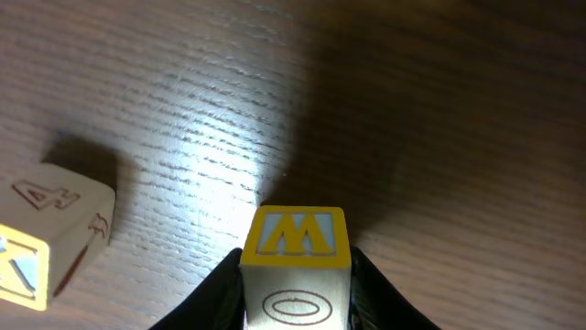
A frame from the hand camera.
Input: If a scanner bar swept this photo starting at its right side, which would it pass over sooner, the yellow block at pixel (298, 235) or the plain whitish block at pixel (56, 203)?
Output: The yellow block.
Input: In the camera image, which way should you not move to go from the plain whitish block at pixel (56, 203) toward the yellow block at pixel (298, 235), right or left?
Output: Left.
